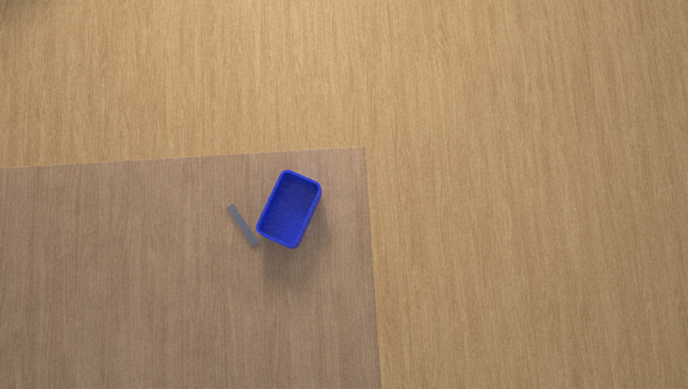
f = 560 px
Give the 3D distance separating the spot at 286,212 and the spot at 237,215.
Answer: 103 mm
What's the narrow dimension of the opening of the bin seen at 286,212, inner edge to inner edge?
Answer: 78 mm
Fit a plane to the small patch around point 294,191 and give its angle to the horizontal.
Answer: 0 degrees
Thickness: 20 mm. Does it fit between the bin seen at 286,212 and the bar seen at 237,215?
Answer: no
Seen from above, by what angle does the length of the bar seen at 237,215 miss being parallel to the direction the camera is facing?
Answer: 33 degrees
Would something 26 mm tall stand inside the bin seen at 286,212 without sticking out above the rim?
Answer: yes
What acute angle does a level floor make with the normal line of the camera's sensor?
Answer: 80 degrees
